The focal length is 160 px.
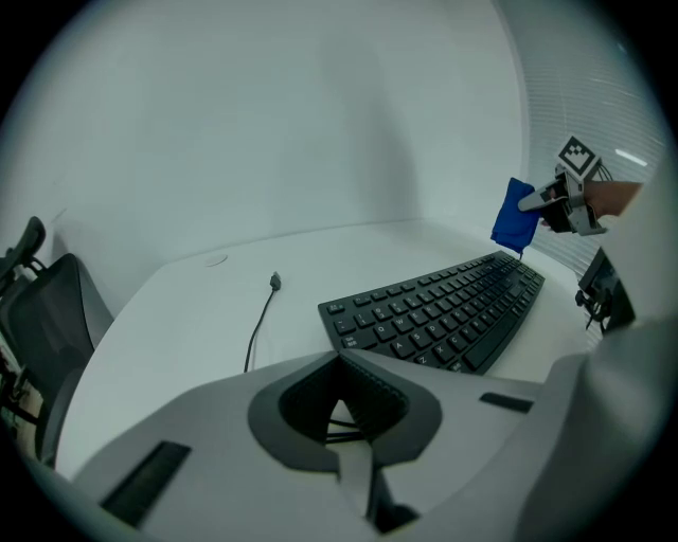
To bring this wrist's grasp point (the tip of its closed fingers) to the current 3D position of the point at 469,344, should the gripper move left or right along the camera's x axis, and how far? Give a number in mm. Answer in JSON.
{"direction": "right", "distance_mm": 104}

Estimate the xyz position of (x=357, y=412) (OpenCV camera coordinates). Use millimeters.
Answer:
(12, 96, 87)

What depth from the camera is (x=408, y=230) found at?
0.439 meters

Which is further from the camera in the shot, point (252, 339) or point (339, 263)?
point (339, 263)

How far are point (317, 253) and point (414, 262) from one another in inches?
7.39

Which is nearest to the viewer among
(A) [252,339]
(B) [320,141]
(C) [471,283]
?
(A) [252,339]

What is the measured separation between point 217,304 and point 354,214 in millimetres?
423

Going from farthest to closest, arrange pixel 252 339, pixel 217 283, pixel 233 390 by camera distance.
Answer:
pixel 217 283 → pixel 252 339 → pixel 233 390

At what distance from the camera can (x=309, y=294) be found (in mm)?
210

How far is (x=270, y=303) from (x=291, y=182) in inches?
12.81

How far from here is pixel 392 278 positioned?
234 mm

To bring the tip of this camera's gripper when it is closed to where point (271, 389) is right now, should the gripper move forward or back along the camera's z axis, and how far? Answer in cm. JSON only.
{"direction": "back", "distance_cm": 5.3}

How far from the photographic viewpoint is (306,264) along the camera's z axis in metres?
0.283

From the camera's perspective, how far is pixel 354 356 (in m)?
0.094

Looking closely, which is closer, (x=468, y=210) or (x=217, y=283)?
(x=217, y=283)

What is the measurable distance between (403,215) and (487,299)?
465 millimetres

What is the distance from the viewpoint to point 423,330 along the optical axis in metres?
0.125

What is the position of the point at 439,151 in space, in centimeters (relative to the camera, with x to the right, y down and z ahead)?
(38.7, -46.4, 47.7)

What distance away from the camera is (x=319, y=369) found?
0.080 meters

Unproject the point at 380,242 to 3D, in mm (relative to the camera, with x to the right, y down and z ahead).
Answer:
(95, -64, 358)

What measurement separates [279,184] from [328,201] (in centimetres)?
14.3

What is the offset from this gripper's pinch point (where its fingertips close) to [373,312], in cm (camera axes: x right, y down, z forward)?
(2.3, -1.4, 3.4)

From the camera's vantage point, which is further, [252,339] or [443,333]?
[252,339]

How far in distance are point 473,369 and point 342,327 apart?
11.4cm

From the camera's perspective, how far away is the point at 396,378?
0.214 feet

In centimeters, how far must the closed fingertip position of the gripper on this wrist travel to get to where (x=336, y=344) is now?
2.1

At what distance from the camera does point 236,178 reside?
12.41 inches
